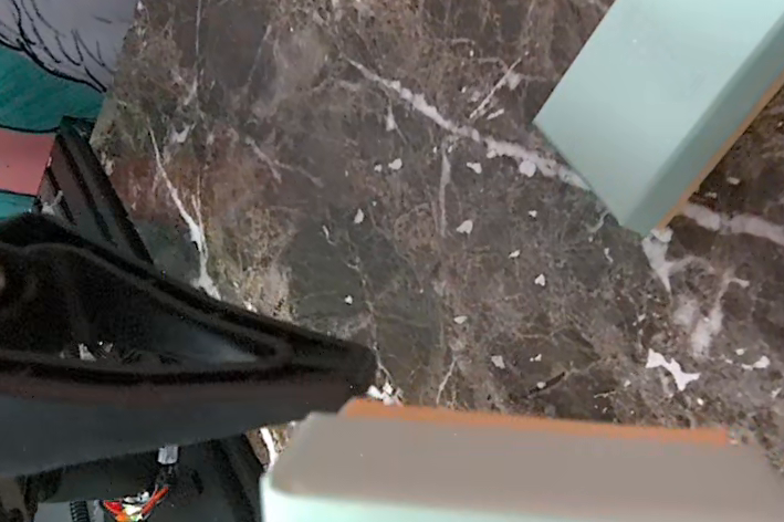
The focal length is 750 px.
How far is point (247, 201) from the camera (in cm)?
41.8
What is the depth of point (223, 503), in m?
0.387
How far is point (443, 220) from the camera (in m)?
0.314
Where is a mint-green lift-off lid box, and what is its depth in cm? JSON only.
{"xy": [721, 12], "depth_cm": 20.8}
